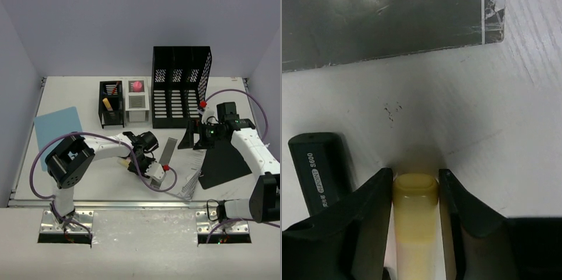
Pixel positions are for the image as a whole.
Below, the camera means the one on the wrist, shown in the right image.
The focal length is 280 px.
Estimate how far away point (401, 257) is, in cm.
15.8
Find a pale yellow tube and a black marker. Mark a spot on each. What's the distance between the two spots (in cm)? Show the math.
Pale yellow tube: at (415, 215), depth ≈ 13.6 cm
Black marker: at (321, 169), depth ≈ 13.5 cm
Gap in the image plane ≈ 5.1 cm
Depth gap = 13.6 - 13.5 = 0.1 cm
Total distance = sqrt(gap in the image plane^2 + depth gap^2) = sqrt(5.1^2 + 0.1^2) = 5.1 cm
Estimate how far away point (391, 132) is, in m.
0.14
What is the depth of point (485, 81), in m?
0.12
